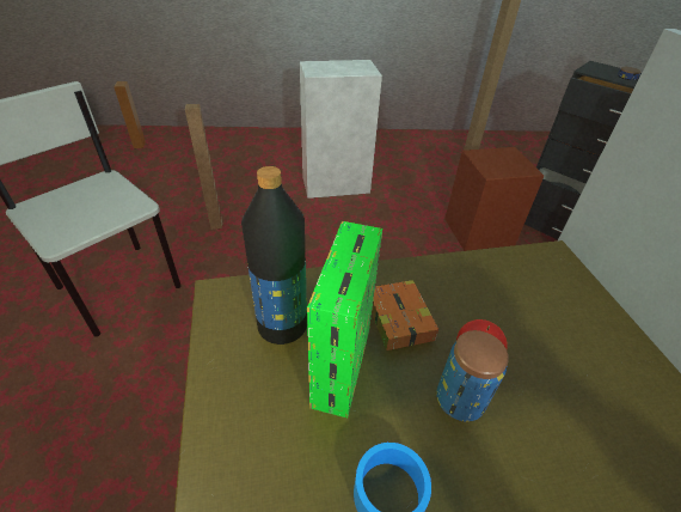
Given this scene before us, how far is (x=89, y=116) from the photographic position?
5.458ft

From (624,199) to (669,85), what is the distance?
0.200 metres

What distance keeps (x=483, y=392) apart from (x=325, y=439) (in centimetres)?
22.9

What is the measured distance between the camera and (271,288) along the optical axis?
0.618 meters

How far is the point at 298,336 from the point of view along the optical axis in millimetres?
718

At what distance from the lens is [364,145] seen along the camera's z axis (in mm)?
2360

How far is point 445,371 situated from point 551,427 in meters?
0.185

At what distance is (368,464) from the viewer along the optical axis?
0.551m

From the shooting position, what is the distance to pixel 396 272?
849 mm

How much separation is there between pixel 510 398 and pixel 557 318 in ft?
0.691

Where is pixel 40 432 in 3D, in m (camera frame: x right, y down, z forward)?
(-1.041, 0.610, 1.466)

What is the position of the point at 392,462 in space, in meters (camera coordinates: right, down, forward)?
(0.070, 0.279, 0.574)

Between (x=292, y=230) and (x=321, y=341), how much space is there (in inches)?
6.06

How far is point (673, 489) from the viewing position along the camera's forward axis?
56.7 cm

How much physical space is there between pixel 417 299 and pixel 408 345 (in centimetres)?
8.6

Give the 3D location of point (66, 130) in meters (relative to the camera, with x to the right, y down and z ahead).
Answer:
(-1.085, -0.494, 1.640)

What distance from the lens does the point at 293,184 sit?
2.640m

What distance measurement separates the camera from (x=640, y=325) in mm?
765
